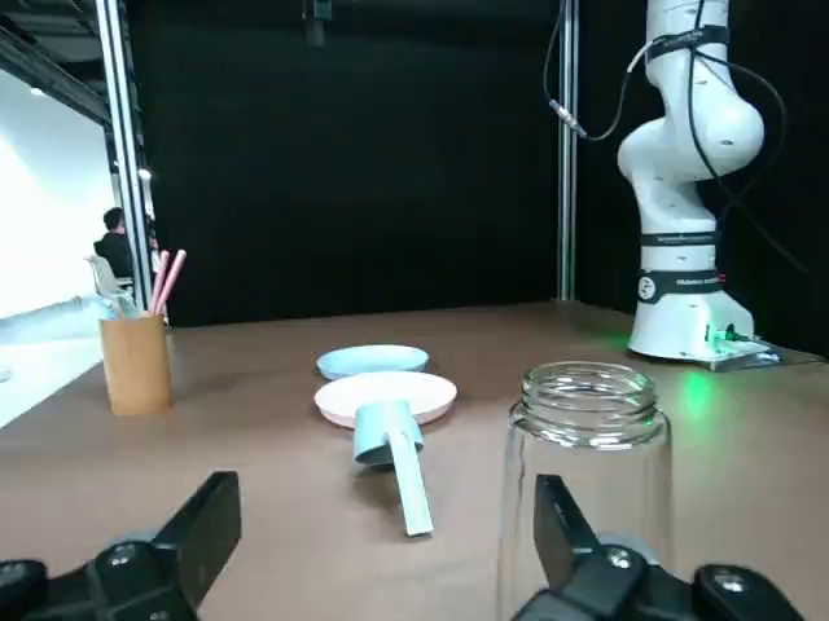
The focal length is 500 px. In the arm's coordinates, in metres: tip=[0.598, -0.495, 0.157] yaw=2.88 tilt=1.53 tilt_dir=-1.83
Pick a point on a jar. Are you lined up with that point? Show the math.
Jar: pixel (591, 479)
Where the gripper would land if it went straight down: below the image
Gap right in the image ≈ 0.075 m
Gap up in the image ≈ 0.039 m
Image right, in the arm's axes = (cos(yaw), sin(yaw)) = (cos(2.88), sin(2.88)) = (-0.966, 0.259)
Image up, in the arm's axes = (-sin(yaw), cos(yaw)) = (-0.259, -0.966)
Move = gap right * image right + gap up * image up = 0.075 * (-0.966, 0.259) + 0.039 * (-0.259, -0.966) = (-0.083, -0.018) m
Target = tip + move = (0.598, -0.495) + (-0.083, -0.018) = (0.515, -0.513) m
Length of the move = sqrt((-0.083)^2 + (-0.018)^2) = 0.085 m
Lined up (within 0.02 m)? 0.085 >= 0.02, so no
